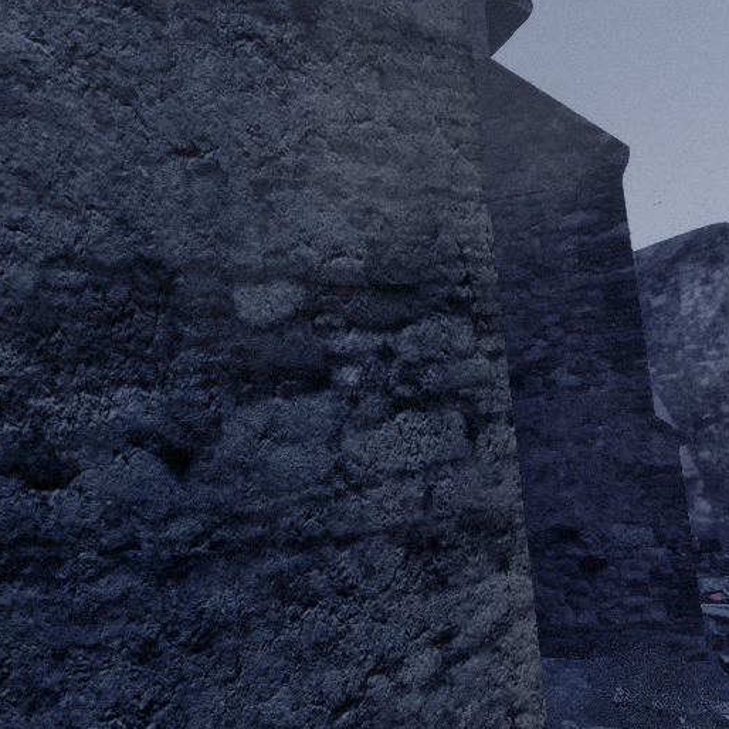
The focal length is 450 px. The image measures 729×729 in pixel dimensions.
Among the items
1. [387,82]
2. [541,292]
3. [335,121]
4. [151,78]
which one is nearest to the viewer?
[151,78]

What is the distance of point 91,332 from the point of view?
3.97ft

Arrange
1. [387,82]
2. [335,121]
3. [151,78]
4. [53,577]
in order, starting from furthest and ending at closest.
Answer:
[387,82] > [335,121] > [151,78] > [53,577]

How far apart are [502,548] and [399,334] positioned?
91 cm

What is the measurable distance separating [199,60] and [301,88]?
32 cm

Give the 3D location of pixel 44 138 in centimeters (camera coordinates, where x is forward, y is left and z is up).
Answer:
(122, 84, 59)

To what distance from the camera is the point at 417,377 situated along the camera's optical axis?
1.61m

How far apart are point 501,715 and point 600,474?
11.1ft

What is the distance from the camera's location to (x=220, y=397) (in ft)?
4.36

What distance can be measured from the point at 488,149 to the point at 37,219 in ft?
15.2

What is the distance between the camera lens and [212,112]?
4.62ft

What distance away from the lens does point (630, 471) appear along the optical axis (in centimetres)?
439

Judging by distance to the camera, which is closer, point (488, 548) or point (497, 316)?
point (488, 548)

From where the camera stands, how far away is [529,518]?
4.59 metres

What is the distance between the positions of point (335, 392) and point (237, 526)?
51cm

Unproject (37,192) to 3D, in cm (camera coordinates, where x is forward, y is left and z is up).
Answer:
(120, 85, 44)

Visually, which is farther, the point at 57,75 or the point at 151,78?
the point at 151,78

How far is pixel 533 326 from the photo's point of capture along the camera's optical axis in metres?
4.70

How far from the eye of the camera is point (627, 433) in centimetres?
442

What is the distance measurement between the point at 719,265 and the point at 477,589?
6.47 m

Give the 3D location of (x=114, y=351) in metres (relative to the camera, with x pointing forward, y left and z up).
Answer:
(1.23, 0.68, 0.03)

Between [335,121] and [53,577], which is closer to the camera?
[53,577]

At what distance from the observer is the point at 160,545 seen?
1.22m
